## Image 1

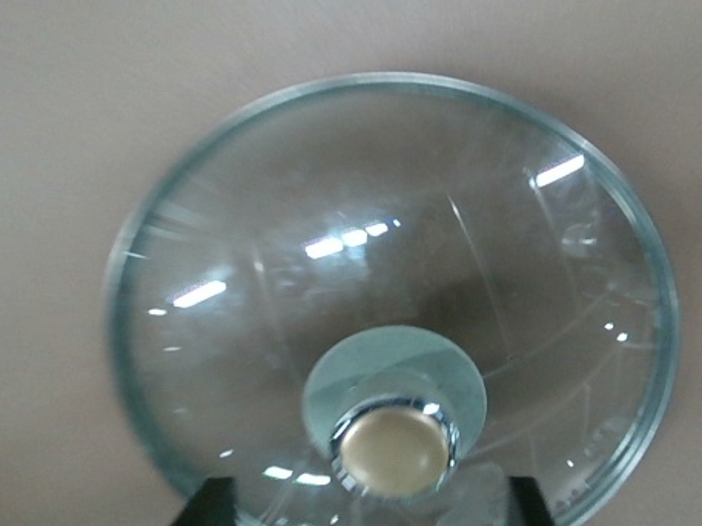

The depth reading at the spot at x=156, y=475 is 29.8 cm.
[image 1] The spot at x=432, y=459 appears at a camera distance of 20.5 cm.
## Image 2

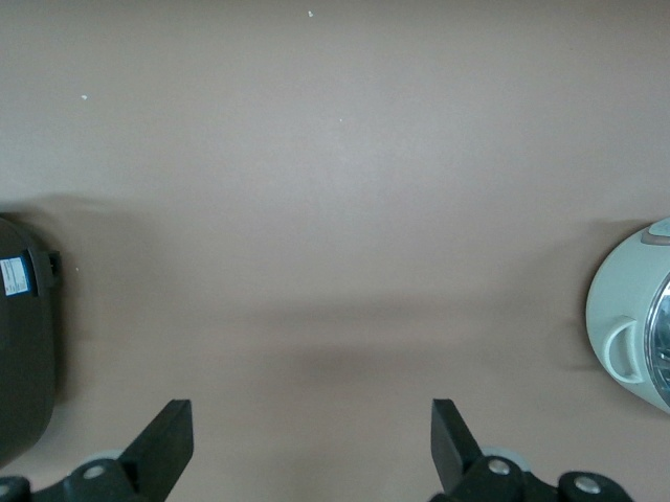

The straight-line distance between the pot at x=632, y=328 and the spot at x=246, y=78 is 55.9 cm.
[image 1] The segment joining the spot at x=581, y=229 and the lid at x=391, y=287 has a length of 8.3 cm.
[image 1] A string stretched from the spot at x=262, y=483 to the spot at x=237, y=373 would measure 6.1 cm.
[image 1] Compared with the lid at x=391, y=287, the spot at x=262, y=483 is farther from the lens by 3.9 cm.
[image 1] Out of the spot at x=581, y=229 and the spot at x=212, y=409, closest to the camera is the spot at x=581, y=229.
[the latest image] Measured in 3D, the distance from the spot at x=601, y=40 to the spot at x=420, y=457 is 62.1 cm.
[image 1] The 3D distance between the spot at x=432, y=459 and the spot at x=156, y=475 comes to 15.9 cm.
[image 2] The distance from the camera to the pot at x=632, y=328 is 44.1 cm.
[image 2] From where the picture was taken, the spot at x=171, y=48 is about 54.5 cm away.
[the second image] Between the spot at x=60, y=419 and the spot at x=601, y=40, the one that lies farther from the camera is the spot at x=60, y=419.
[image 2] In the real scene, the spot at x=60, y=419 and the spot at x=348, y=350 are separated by 46.0 cm, point to point.
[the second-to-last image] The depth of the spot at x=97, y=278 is 26.4 cm.
